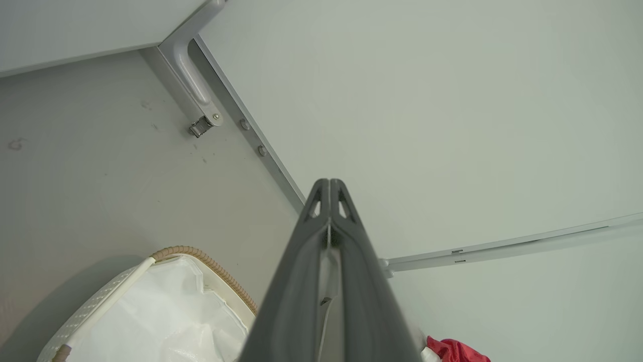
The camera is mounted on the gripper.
So how far away from us is the surface at x=230, y=194 in this picture? (in centimetres)
66.5 cm
Any idea how far the surface at x=222, y=287 is from the surface at x=159, y=309? (in centimetres)
10.1 cm
Out of the surface at x=136, y=13 and the surface at x=564, y=74, which is closer in?
the surface at x=136, y=13
Guess how far the surface at x=159, y=309 is from the lens. (in centimetres)
38.4 cm
